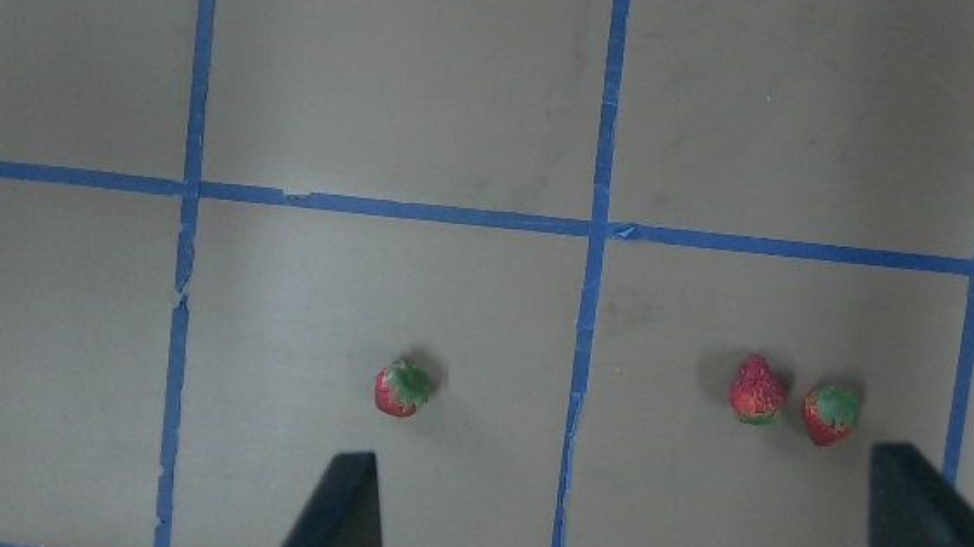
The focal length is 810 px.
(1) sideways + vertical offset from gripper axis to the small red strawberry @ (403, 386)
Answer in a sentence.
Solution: To center the small red strawberry @ (403, 386) on the tool axis, the gripper moves 10.5 centimetres to the left and 9.6 centimetres down.
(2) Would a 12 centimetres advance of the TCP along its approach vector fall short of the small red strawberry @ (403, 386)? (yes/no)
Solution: Yes
